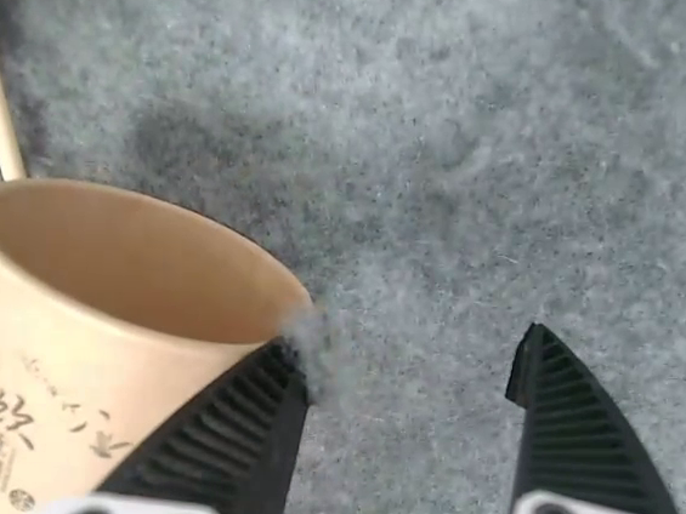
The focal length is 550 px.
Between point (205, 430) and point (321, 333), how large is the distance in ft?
0.11

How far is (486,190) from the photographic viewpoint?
0.16 m

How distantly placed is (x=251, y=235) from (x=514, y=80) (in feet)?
0.29

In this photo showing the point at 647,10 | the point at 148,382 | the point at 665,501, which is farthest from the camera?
the point at 647,10

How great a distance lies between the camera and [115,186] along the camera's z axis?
0.16 m

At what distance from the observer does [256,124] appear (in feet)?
0.51

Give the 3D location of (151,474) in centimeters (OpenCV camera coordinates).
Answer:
(-2.9, 3.3, 8.4)

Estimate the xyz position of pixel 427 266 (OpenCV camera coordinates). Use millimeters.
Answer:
(25, 3, 161)

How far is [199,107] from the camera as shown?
0.512 ft

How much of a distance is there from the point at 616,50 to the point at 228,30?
0.351 ft

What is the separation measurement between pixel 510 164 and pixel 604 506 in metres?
0.10

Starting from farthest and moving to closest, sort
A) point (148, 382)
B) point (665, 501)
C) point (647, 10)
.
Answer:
point (647, 10), point (148, 382), point (665, 501)

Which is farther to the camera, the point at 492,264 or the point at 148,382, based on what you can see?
the point at 492,264

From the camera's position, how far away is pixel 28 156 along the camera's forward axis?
160 millimetres

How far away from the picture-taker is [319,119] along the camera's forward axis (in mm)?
156

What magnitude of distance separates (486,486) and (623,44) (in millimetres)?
136

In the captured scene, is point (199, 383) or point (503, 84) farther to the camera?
point (503, 84)

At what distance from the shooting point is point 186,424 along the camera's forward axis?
9.5cm

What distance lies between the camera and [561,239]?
0.519ft

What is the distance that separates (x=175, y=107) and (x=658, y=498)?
0.14m

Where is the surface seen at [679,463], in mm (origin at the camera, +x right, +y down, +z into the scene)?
(106, 65, 169)

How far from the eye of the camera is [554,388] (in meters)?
0.10

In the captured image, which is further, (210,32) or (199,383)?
(210,32)
